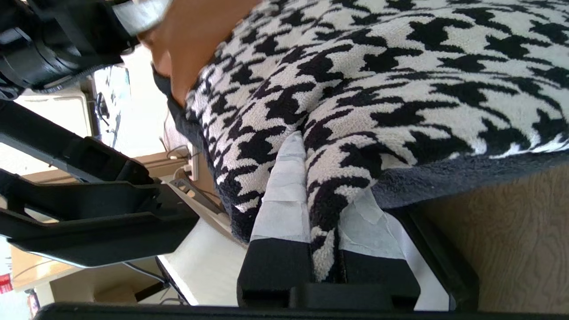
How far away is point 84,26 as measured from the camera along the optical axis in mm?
278

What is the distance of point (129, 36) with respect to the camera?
0.30 m

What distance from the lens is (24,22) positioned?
296 millimetres

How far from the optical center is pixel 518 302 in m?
0.56

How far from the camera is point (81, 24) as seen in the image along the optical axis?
276 mm

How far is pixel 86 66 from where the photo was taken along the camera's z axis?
309 millimetres
